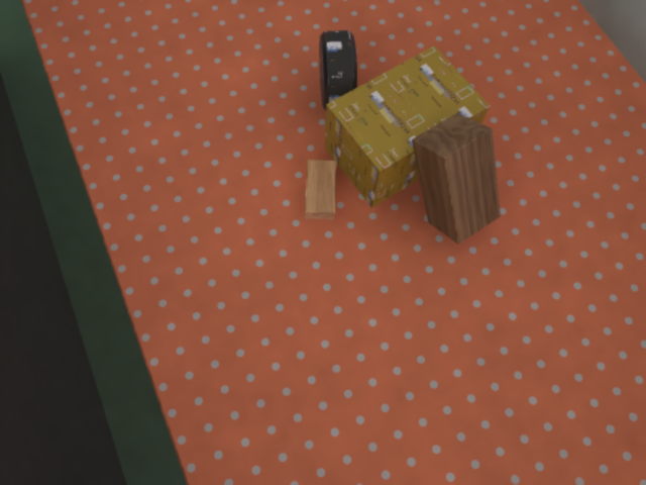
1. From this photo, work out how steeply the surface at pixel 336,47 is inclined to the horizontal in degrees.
5
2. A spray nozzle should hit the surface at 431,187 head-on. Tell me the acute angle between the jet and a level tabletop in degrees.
0
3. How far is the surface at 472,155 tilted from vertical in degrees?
30
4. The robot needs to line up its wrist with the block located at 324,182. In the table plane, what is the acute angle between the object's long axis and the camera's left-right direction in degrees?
88
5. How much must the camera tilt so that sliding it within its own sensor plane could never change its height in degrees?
23
